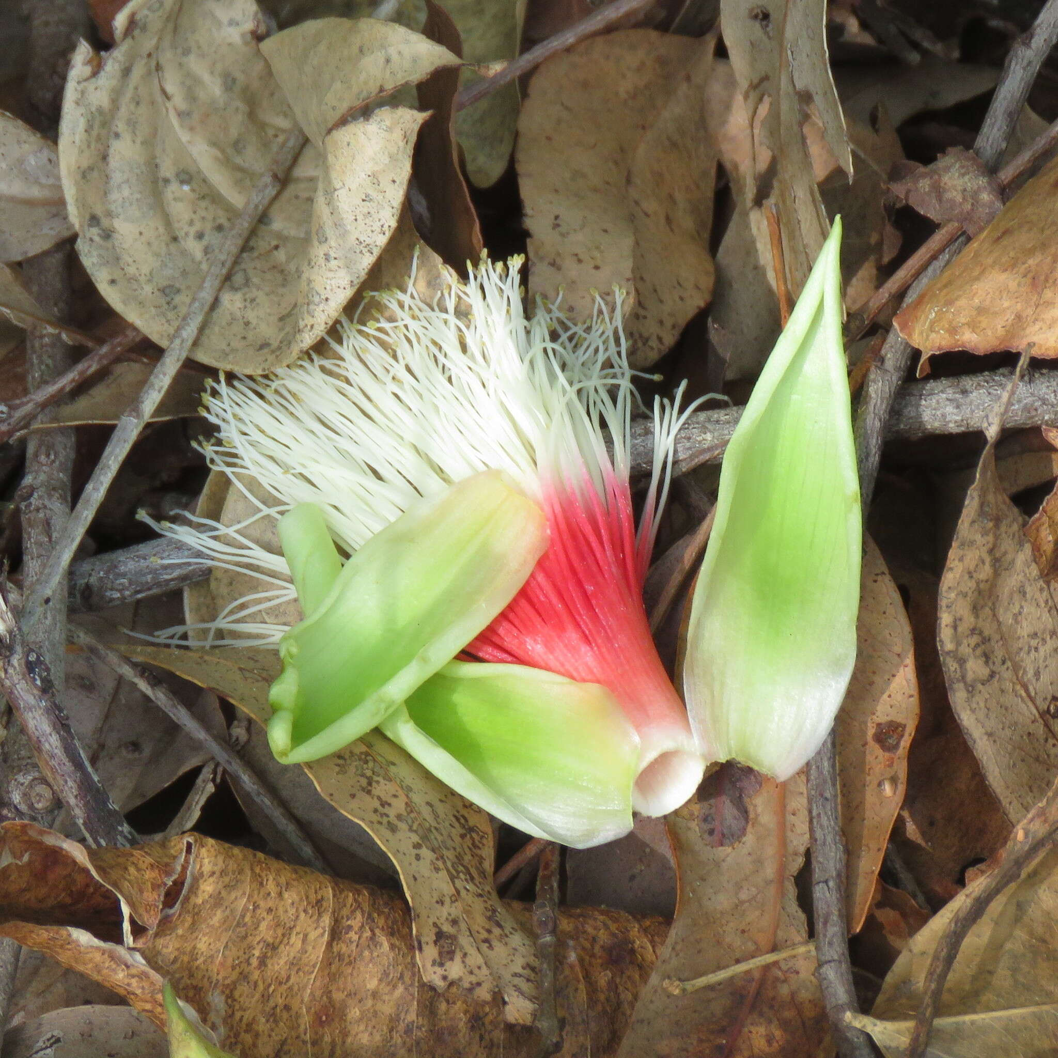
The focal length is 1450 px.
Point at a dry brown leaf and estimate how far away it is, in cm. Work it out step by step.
Location: (405, 836)
Opposite edges: (224, 649), (535, 982)
Apparent span = sqrt((535 - 224)^2 + (982 - 649)^2) = 456 px
Actual span ≈ 4.5 cm
Depth = focal length * actual span / apparent span = 1450 * 4.5 / 456 = 14.3 cm
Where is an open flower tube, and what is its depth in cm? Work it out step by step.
Location: (464, 554)
Opposite edges: (354, 325), (599, 841)
Apparent span = sqrt((599 - 354)^2 + (841 - 325)^2) = 571 px
Actual span ≈ 6.0 cm
Depth = focal length * actual span / apparent span = 1450 * 6.0 / 571 = 15.2 cm
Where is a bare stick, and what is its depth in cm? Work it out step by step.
Location: (160, 375)
Opposite edges: (29, 616), (299, 129)
Apparent span = sqrt((299 - 29)^2 + (616 - 129)^2) = 557 px
Actual span ≈ 6.0 cm
Depth = focal length * actual span / apparent span = 1450 * 6.0 / 557 = 15.6 cm
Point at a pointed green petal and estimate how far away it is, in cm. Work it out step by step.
Location: (781, 550)
Opposite edges: (756, 766), (836, 220)
Apparent span = sqrt((836 - 756)^2 + (766 - 220)^2) = 552 px
Actual span ≈ 5.4 cm
Depth = focal length * actual span / apparent span = 1450 * 5.4 / 552 = 14.2 cm
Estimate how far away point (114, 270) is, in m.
0.161
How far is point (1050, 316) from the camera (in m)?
0.138
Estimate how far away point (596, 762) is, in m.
0.140
